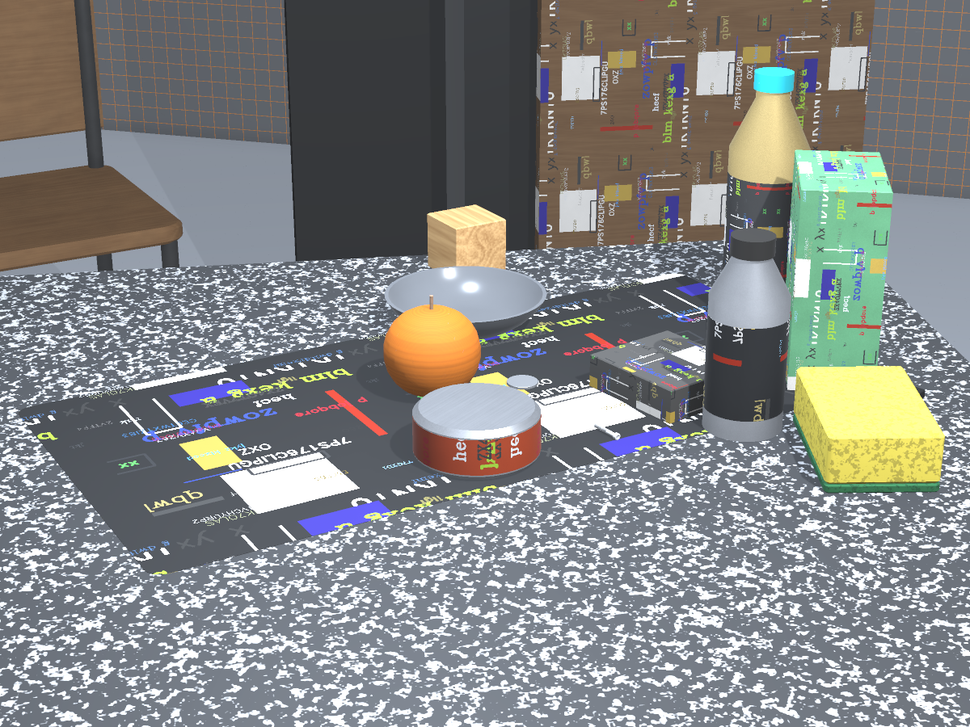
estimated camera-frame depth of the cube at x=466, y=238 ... 147.8 cm
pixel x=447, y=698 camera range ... 91.6 cm
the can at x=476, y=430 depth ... 113.4 cm
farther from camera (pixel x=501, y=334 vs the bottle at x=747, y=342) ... pixel x=501, y=334
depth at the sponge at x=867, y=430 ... 112.3 cm
